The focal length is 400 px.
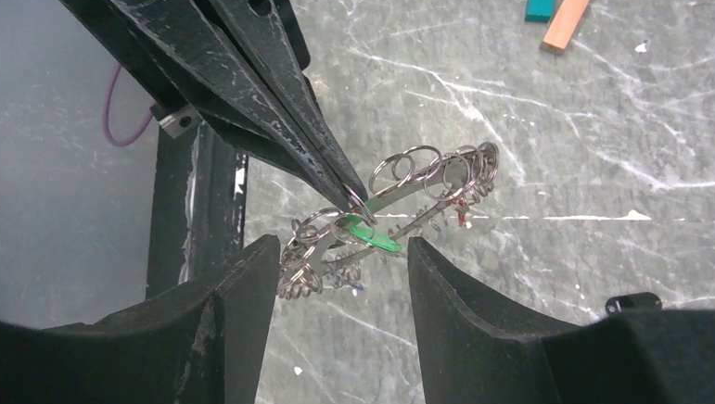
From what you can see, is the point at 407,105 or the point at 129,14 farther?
the point at 407,105

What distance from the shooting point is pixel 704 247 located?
388mm

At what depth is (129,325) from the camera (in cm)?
6.5

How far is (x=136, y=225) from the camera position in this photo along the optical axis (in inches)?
19.45

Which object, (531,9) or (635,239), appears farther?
(531,9)

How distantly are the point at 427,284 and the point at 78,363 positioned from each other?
0.076 metres

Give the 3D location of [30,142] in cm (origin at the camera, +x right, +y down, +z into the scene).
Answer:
(-44.5, -8.1, 53.8)

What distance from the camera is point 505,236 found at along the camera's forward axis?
0.421m

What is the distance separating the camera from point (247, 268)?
0.105 metres

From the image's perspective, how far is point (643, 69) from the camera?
1.359 ft

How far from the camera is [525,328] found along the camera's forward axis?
0.064 meters

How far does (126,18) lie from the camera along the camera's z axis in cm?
13.5

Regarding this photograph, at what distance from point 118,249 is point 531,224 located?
0.485 m

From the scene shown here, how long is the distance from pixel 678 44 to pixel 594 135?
0.127 m

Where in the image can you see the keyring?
[439,172]

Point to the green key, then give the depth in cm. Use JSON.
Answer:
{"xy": [370, 237], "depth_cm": 16.9}

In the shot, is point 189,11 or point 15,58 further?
point 15,58

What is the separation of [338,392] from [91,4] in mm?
413

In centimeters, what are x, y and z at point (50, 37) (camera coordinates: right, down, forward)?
(-43.0, -23.0, 55.2)
